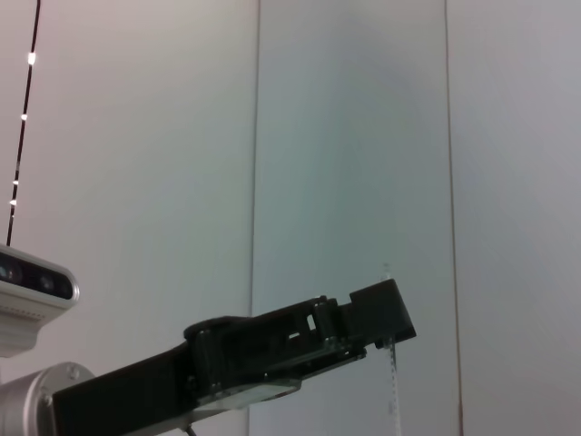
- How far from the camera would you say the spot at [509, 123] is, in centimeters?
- approximately 57 cm
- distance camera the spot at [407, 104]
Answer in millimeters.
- approximately 684 mm
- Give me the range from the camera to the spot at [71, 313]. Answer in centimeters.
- approximately 77 cm
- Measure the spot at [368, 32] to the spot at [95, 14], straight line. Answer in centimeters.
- approximately 42 cm
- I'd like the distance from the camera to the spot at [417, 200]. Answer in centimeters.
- approximately 65 cm
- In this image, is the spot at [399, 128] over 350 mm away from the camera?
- yep
